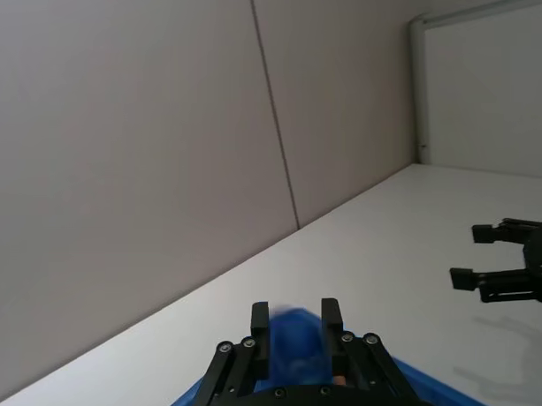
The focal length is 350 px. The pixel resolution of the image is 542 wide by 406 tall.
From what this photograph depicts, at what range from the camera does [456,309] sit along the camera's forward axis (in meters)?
0.44

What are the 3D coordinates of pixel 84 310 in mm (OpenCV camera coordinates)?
(-250, 144, 471)

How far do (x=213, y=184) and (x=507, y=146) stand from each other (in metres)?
0.63

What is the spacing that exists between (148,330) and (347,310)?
0.28 metres

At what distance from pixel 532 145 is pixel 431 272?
407 mm

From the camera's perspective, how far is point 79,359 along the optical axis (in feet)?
1.55

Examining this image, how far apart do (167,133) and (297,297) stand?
1.008ft

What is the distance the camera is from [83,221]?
45.4 cm

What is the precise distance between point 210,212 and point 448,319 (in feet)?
1.22

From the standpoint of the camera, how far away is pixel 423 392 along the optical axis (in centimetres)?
27.7

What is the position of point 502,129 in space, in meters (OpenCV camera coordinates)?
(0.493, -0.157, 0.725)

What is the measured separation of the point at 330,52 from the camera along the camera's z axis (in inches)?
26.49

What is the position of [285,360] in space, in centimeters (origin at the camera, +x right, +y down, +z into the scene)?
(1.5, 16.7, 37.2)

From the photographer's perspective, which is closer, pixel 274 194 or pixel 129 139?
pixel 129 139

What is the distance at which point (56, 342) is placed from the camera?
17.88 inches

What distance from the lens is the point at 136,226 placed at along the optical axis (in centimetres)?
49.9

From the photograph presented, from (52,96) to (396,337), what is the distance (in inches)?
19.82

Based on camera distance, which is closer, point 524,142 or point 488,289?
point 488,289

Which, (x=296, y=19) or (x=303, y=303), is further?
(x=296, y=19)

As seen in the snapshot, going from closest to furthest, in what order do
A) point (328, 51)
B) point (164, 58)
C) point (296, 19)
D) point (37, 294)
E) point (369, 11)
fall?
point (37, 294) → point (164, 58) → point (296, 19) → point (328, 51) → point (369, 11)

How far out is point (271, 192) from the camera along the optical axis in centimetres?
64.5

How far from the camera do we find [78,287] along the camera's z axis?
46.1 cm

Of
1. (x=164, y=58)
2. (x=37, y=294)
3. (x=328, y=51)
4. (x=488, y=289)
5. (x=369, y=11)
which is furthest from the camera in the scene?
(x=369, y=11)
